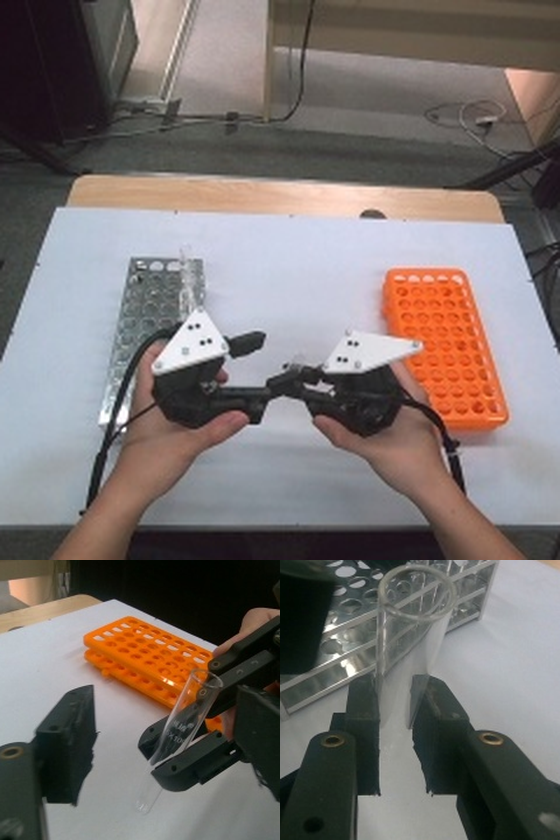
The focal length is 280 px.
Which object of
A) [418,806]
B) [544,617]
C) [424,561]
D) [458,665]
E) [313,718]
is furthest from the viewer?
[544,617]

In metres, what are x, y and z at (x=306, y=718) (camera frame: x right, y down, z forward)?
(-0.100, 0.016, 0.232)

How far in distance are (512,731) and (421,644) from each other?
0.20 meters

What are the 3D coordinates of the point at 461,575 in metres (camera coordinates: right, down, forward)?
(0.036, -0.112, 0.257)

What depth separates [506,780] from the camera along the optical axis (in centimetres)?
6.3

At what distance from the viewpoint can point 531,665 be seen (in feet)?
0.96

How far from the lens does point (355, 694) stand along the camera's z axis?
0.09 metres

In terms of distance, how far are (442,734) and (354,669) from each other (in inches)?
7.43

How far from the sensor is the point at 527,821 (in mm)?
52

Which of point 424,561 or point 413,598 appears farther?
point 424,561

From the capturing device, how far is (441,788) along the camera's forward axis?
0.09m

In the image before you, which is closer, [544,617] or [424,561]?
[424,561]

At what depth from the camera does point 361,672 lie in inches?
10.10

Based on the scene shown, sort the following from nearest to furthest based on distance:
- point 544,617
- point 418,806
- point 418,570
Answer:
point 418,570, point 418,806, point 544,617

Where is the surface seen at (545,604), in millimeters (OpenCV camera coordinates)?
(147, -115, 357)

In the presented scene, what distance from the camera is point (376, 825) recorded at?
7.38 inches

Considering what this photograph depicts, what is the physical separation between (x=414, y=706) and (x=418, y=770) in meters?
0.14

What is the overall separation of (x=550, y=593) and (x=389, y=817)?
331 millimetres

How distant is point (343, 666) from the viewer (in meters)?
0.24

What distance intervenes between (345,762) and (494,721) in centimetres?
20.2

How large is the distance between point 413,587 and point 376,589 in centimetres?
17.9

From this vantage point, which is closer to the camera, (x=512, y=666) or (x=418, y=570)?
(x=418, y=570)

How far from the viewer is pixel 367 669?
10.18 inches
